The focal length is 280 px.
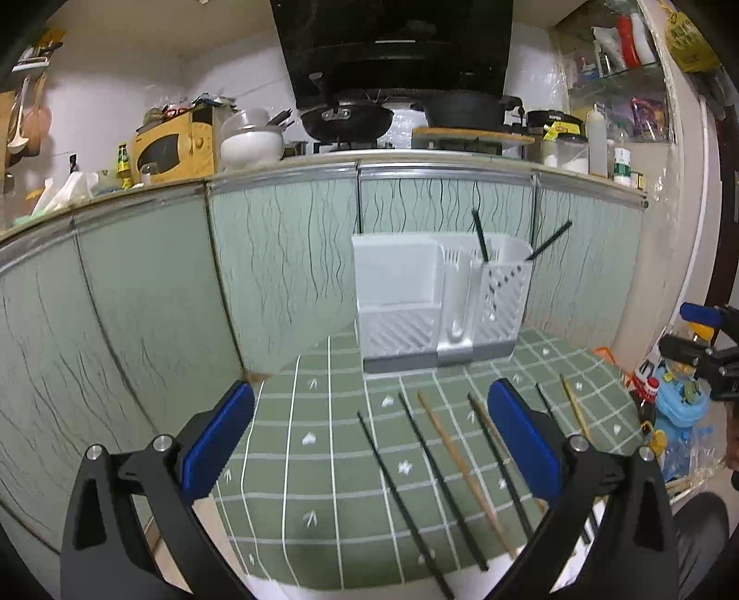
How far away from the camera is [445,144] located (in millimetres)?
858

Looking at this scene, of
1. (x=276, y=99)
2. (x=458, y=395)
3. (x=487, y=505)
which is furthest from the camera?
(x=276, y=99)

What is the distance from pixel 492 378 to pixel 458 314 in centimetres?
11.2

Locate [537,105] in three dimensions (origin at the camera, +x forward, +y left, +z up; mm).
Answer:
(891, -779, 928)

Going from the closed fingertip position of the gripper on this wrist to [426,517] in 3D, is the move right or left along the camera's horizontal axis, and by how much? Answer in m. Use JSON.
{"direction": "right", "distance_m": 0.053}

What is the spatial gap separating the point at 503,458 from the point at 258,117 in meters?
0.924

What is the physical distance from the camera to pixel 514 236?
0.653 meters

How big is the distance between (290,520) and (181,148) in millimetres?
1156

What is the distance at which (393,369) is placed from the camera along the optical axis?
0.387 meters

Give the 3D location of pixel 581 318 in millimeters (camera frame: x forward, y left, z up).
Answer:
(706, -661, -41)

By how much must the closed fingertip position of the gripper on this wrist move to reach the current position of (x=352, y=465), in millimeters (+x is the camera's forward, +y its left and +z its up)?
(132, 17, -132)

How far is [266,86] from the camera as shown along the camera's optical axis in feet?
3.300

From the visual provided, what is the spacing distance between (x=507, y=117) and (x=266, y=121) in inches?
40.08

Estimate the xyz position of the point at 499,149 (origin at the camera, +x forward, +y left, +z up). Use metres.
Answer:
(0.828, -0.464, 0.557)

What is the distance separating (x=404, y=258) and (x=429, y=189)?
0.384 meters

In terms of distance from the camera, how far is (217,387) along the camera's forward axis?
2.635 ft

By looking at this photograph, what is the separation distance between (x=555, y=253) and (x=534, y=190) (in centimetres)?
17.8

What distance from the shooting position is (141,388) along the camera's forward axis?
475 millimetres

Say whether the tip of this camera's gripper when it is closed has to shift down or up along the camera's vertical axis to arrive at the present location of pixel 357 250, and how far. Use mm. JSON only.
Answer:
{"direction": "up", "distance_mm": 100}

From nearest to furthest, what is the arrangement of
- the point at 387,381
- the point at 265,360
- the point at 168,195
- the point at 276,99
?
the point at 387,381 < the point at 168,195 < the point at 265,360 < the point at 276,99

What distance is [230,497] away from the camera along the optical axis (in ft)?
0.742

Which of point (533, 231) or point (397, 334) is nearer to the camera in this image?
point (397, 334)

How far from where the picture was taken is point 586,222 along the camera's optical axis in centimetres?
58.6

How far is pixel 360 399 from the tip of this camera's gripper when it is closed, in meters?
0.241

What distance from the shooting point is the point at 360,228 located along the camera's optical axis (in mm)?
698

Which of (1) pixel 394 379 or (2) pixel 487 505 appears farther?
(1) pixel 394 379

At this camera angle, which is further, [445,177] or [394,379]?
[445,177]
